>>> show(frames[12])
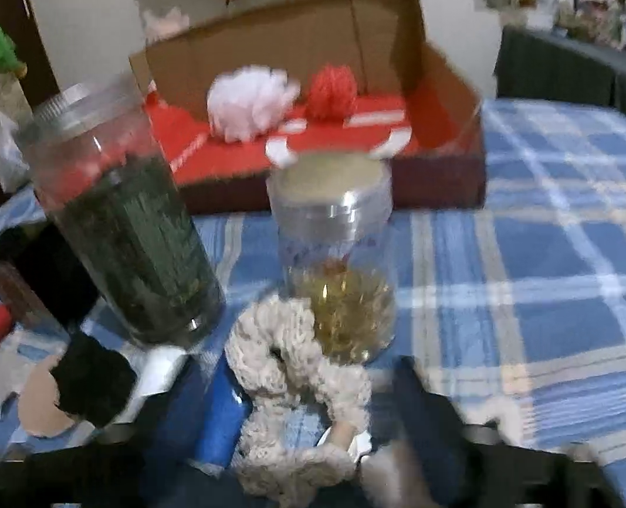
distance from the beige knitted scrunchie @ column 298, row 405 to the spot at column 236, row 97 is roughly 30 cm
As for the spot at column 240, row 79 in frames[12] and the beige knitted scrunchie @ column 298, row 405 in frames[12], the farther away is the spot at column 240, row 79 in frames[12].
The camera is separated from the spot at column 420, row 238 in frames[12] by 19 cm.
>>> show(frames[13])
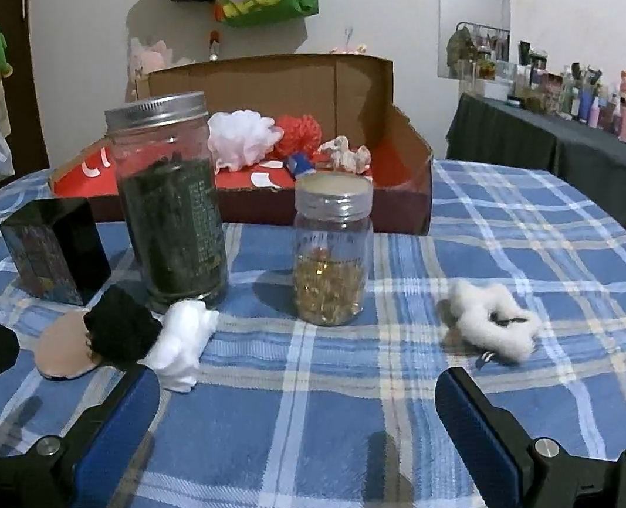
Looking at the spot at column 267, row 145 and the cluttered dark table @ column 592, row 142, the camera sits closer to the spot at column 267, row 145.
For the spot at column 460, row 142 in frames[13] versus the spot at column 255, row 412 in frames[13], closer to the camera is the spot at column 255, row 412 in frames[13].
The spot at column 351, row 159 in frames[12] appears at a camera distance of 12 cm.
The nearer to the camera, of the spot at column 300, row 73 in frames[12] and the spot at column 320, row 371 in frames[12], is the spot at column 320, row 371 in frames[12].
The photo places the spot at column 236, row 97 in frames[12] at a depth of 33 cm.
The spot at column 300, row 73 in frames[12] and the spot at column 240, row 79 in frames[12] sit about 10 cm from each other.
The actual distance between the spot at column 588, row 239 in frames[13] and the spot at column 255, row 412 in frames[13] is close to 34 cm.
